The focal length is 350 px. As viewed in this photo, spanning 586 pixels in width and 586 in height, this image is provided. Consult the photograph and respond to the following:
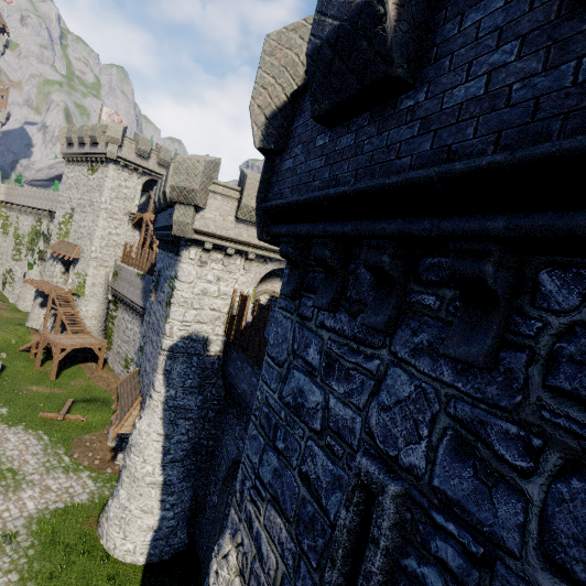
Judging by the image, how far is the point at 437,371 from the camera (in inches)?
114

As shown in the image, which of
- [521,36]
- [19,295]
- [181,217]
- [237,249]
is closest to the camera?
[521,36]

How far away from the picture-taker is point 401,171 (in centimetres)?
297

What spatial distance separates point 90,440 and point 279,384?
23.3 meters

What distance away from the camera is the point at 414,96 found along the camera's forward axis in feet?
9.82

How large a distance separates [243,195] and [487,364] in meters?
13.5

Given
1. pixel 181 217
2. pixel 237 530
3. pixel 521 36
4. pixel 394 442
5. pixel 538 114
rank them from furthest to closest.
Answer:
pixel 181 217 → pixel 237 530 → pixel 394 442 → pixel 521 36 → pixel 538 114

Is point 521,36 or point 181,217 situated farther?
point 181,217

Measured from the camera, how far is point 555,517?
6.72 feet

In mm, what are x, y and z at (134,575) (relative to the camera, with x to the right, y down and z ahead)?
(-6477, 11547, 14462)

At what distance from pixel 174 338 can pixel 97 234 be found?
25.4 meters

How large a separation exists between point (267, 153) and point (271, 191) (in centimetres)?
62

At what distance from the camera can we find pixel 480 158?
2.28 meters

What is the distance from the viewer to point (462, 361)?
8.27ft

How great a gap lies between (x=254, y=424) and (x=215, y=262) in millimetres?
10801

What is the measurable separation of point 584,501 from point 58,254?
1811 inches

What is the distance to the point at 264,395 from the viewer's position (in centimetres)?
561

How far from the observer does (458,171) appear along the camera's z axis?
2.38 m

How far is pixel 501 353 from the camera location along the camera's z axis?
2.47 meters

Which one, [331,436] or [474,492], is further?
[331,436]

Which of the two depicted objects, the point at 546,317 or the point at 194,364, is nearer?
the point at 546,317

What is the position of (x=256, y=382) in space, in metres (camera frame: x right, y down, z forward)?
(-1.34, 3.23, 12.73)

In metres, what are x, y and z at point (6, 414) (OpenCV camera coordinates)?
(-19.19, 8.12, 23.43)
